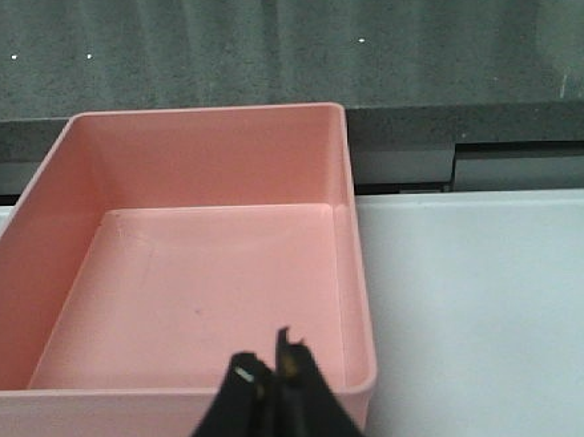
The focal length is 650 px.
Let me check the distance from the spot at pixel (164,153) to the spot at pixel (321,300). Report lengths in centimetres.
20.1 cm

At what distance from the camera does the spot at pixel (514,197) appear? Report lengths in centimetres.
62.6 cm

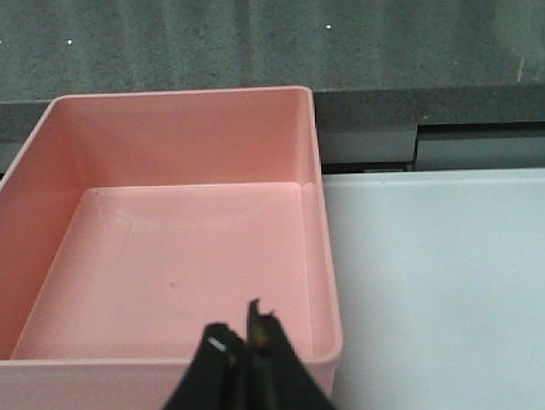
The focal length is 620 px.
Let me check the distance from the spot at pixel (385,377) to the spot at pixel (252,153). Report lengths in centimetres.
25.4 cm

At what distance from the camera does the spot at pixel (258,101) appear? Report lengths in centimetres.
56.7 cm

